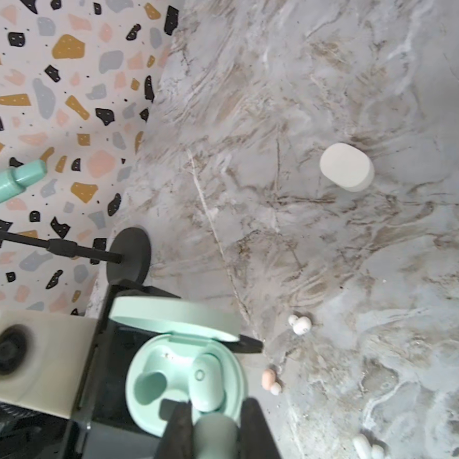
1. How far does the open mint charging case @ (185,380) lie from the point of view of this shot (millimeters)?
158 mm
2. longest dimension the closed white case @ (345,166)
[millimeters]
63 mm
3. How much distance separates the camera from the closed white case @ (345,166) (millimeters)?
380 mm
